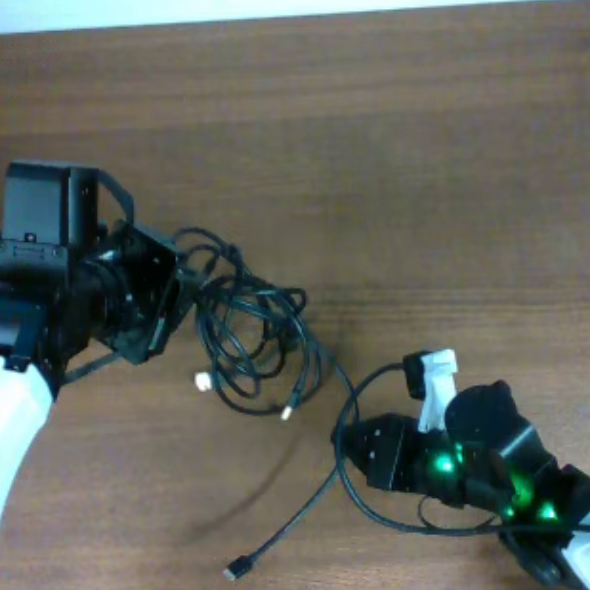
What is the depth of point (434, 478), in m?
0.748
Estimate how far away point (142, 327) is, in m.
0.680
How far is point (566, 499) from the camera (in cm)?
67.6
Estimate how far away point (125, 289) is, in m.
0.637
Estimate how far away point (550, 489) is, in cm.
69.8
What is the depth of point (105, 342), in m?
0.699
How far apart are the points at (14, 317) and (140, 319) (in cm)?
16.2
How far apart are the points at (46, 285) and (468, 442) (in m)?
0.331
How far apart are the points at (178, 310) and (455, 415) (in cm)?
23.3
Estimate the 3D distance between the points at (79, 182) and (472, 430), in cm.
33.9
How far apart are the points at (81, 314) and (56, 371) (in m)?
0.041
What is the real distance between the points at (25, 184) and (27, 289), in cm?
7.7
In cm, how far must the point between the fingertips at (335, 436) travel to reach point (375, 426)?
5.7
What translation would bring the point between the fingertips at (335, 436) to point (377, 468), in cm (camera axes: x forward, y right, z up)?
-8.8, 3.4, -1.6
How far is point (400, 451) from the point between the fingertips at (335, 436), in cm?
10.9
